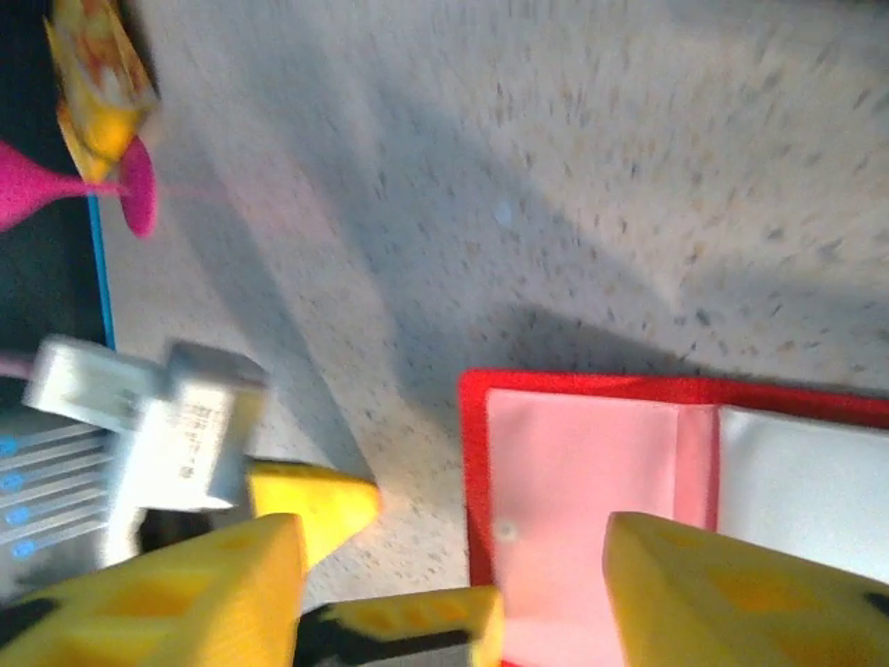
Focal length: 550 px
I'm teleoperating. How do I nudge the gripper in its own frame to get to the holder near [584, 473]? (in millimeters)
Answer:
right by 39, down by 35, forward by 60
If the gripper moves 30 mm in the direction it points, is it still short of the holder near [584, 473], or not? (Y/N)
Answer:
Y
